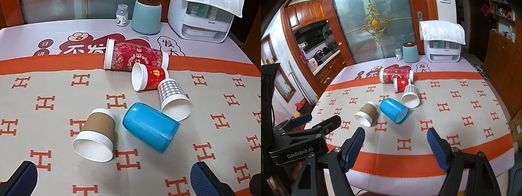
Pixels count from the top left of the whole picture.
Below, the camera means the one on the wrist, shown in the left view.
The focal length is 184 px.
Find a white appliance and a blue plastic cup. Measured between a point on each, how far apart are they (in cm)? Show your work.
White appliance: at (201, 8), depth ≈ 58.0 cm
Blue plastic cup: at (149, 127), depth ≈ 34.5 cm
Difference in the image plane ≈ 52.6 cm
Depth difference = 58.0 - 34.5 = 23.5 cm
Total distance = √(difference in the image plane² + depth difference²) = √(52.6² + 23.5²) = 57.6 cm
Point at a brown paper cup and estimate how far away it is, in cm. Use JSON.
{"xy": [96, 134], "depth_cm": 31.6}
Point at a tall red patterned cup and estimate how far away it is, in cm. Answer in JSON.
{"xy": [135, 57], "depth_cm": 46.7}
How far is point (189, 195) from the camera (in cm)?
31.2
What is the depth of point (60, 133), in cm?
39.0
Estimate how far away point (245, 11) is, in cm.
196.4
